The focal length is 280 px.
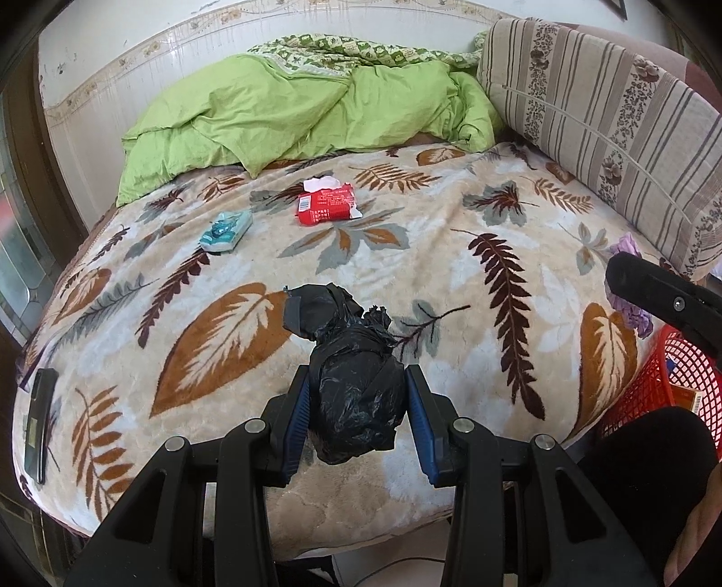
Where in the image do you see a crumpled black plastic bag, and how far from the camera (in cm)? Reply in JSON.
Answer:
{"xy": [352, 379], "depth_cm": 9.7}

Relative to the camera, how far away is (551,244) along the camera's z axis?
299 millimetres

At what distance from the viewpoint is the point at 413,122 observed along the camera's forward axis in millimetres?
579

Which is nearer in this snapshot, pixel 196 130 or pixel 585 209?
pixel 585 209

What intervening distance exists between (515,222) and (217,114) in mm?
653

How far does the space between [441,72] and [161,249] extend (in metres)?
0.81

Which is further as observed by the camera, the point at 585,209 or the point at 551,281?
the point at 585,209

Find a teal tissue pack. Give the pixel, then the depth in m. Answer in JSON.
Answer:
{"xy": [225, 230], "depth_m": 0.335}

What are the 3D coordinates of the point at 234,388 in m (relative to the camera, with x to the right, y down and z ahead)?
(-0.097, 0.067, 0.192)

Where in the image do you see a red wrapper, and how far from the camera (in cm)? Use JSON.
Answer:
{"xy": [326, 206], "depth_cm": 38.5}

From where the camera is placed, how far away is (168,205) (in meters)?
0.48

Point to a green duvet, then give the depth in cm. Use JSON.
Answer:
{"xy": [293, 113], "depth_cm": 50.8}

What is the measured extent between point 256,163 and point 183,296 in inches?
15.04

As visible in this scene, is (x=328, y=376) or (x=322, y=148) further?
(x=322, y=148)

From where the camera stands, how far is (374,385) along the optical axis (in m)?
0.10

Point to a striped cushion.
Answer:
(608, 121)

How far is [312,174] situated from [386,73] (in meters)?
0.43

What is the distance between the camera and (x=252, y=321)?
0.792ft

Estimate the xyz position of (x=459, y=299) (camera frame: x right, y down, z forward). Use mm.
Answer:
(91, -1, 243)

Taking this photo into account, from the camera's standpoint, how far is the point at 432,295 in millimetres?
249

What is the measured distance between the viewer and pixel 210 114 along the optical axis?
471mm

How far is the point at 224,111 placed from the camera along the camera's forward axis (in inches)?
18.71

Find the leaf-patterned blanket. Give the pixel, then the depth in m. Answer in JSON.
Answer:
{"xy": [451, 280], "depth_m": 0.261}
